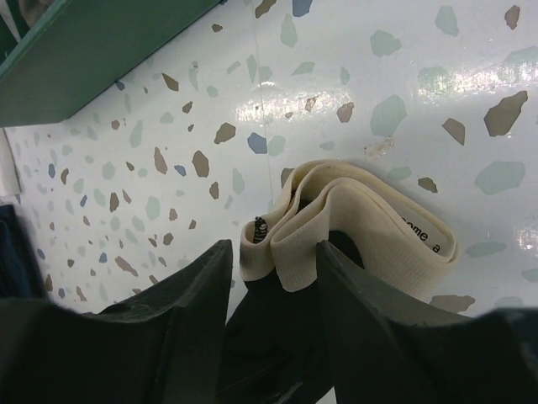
The fingertips would come level with the green plastic compartment tray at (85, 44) after a forward move of 0.103 m.
For the fingers to line up with the navy garment at (21, 281), the hand should shift 0.290 m left.
Ignoring sideways offset, the navy garment at (21, 281) is ahead of the fingertips along the gripper's pointing direction by 0.092 m.
